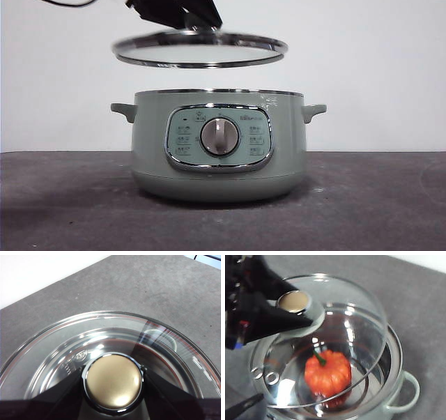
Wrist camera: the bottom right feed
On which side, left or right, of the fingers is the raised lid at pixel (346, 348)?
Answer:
Left
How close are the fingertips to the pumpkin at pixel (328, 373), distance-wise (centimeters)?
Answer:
Approximately 32.0 centimeters
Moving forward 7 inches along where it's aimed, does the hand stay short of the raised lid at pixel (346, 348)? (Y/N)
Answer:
Y
